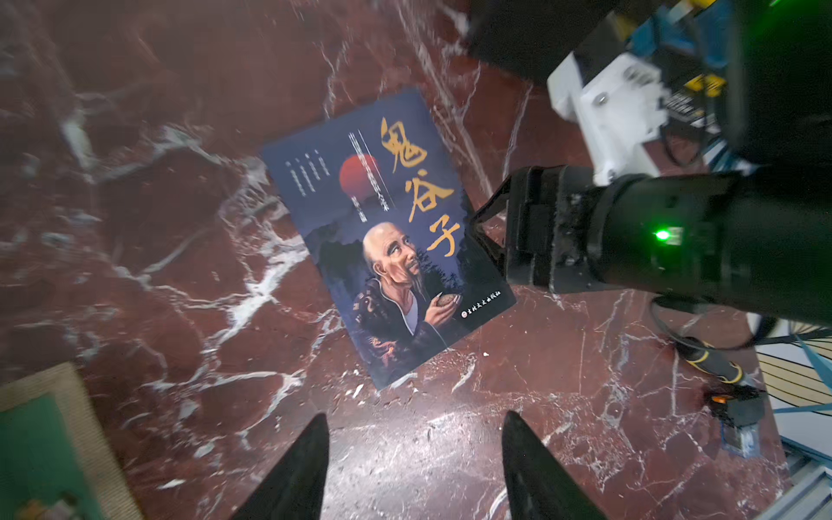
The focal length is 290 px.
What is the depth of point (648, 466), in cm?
32.3
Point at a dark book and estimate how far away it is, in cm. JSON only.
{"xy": [377, 201], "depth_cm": 25.4}
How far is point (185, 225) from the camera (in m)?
0.23
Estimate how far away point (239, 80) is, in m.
0.24
